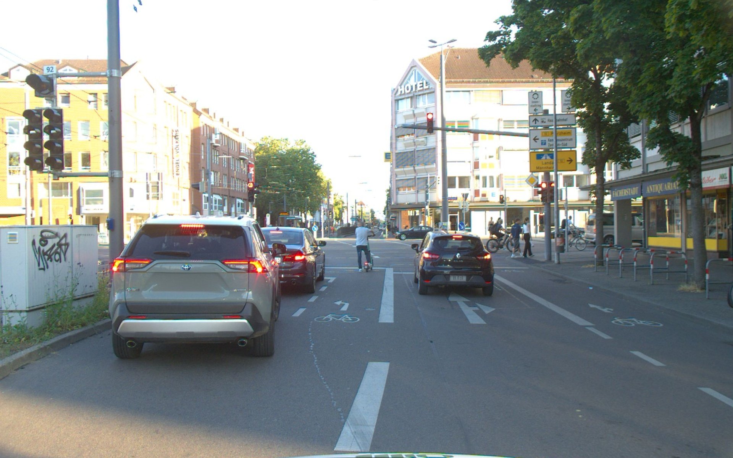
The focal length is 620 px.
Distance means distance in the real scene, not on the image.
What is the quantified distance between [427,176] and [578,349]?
62.5m

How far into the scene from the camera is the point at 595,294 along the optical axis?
14528mm

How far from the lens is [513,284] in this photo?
16.8 m

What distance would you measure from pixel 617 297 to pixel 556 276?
5.57 meters

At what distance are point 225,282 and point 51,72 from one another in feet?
23.9

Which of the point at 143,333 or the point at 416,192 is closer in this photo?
the point at 143,333

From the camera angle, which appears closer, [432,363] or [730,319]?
[432,363]

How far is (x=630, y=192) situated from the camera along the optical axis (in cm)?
2527

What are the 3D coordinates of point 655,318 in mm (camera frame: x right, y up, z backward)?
(4999, -1564, -10878)

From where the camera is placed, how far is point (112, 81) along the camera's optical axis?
1150 centimetres

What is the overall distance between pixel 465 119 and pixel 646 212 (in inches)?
1706

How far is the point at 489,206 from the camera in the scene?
6961 centimetres

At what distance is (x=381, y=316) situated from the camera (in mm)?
10917

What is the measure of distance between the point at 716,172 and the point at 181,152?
66494 millimetres

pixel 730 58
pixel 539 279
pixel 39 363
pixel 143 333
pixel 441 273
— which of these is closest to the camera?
pixel 143 333

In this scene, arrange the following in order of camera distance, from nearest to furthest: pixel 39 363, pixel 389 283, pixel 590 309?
pixel 39 363, pixel 590 309, pixel 389 283

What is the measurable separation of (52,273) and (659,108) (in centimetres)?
1274

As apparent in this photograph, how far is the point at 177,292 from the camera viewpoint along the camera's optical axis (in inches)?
259

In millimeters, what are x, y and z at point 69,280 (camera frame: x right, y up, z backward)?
(-4462, -780, -9073)

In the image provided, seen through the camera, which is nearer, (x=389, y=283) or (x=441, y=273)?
(x=441, y=273)

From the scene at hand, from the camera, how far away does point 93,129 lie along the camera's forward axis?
2794 inches

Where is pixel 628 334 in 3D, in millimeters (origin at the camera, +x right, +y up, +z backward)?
(3855, -1568, -9286)

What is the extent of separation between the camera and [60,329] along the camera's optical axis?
8.57 meters
